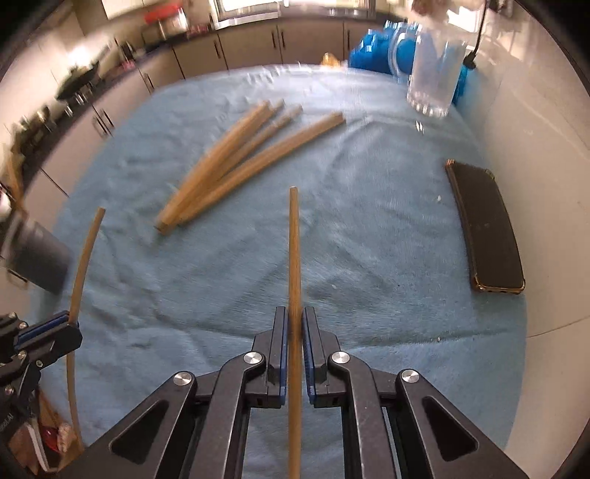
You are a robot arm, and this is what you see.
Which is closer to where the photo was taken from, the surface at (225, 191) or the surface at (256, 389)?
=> the surface at (256, 389)
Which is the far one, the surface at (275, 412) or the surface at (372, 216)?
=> the surface at (372, 216)
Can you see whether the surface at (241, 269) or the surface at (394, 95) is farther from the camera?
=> the surface at (394, 95)
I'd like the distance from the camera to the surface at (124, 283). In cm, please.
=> 18.2 cm
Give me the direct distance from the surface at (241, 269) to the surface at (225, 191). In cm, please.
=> 8.6 cm
